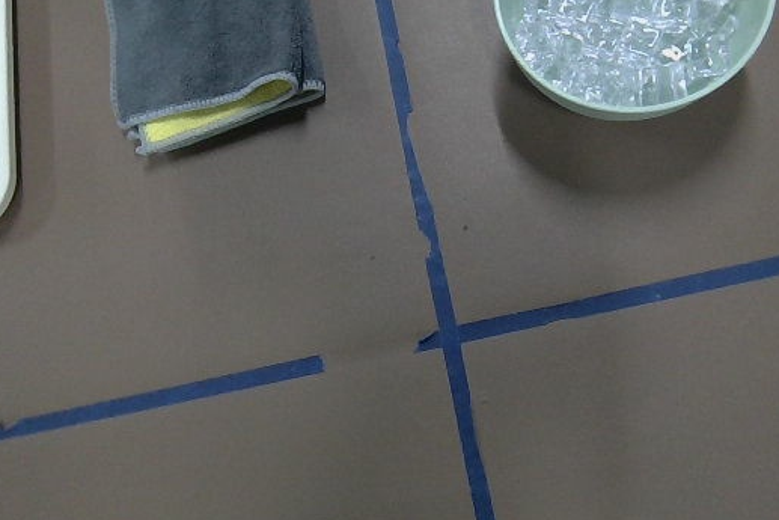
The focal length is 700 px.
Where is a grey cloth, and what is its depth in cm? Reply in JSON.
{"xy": [210, 20], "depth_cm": 41.6}
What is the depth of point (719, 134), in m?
0.378
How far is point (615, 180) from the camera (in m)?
0.381
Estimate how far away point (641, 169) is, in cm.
38.0
